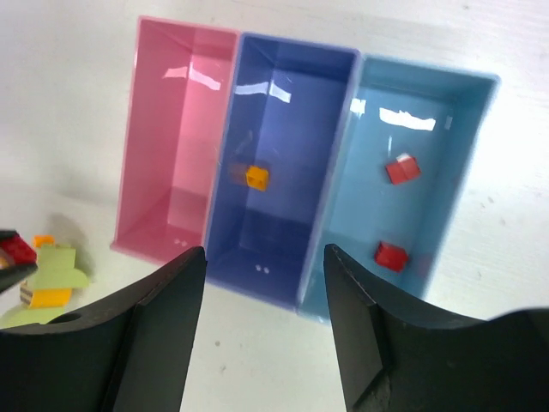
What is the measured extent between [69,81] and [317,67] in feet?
0.806

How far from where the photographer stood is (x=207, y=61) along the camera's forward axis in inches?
11.21

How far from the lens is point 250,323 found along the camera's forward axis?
320 millimetres

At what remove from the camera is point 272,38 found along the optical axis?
0.202 meters

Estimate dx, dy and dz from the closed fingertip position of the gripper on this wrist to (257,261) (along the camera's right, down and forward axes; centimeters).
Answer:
(-1.0, 2.5, 13.3)

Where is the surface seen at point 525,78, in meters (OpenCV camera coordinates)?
(0.174, -0.090, 0.233)

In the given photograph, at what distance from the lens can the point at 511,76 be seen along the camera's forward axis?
0.235 m

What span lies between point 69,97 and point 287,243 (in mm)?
256

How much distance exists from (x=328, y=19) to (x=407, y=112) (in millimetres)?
94

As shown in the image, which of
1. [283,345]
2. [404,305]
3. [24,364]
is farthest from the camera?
[283,345]

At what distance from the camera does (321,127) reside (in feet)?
0.886

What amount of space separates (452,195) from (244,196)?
0.514ft

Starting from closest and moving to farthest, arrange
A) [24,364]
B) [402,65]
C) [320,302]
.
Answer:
[24,364]
[402,65]
[320,302]

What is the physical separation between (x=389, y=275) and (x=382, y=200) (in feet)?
0.201

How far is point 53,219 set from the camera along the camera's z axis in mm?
359

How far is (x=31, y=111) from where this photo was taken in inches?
13.50

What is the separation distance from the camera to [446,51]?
0.242 meters

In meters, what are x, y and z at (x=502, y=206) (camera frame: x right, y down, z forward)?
(0.168, -0.001, 0.250)

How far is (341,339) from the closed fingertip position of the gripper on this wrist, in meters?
0.053

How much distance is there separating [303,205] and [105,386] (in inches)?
9.08

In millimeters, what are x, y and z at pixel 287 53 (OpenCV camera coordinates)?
(8, -104, 228)

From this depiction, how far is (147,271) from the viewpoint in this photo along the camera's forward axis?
33.9cm

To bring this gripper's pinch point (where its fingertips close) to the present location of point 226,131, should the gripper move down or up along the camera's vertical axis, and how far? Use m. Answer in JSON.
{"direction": "up", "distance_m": 0.069}

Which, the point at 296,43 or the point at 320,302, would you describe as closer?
the point at 296,43

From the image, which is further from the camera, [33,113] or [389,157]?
[33,113]

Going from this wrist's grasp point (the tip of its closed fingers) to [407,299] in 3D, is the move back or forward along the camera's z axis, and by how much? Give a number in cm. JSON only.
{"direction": "back", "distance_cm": 6.4}

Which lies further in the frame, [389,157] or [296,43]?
[389,157]
